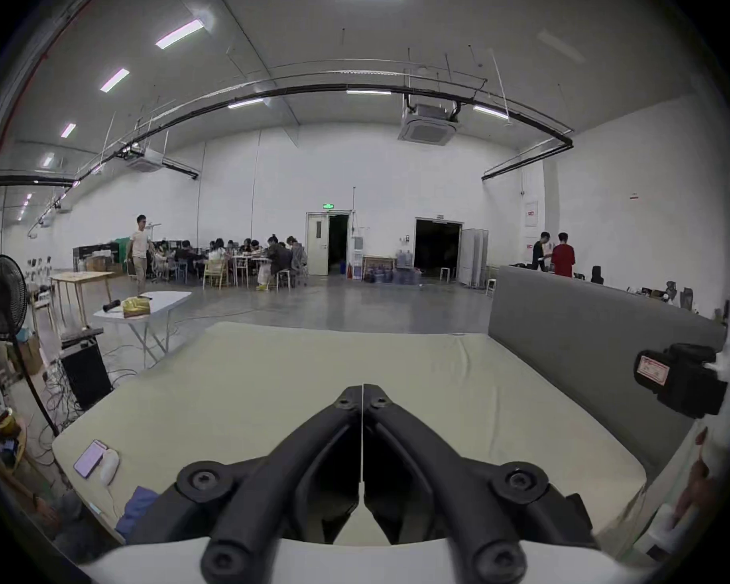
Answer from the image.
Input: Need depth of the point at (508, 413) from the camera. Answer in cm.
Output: 67.7 centimeters.
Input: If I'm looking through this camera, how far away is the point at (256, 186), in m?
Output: 6.549 meters.
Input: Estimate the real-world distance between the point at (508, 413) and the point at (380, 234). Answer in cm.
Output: 672.8 centimeters.
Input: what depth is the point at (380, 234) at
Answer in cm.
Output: 701.3 centimeters.
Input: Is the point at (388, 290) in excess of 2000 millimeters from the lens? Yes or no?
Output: Yes.
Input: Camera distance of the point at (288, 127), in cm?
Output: 538.3 centimeters.
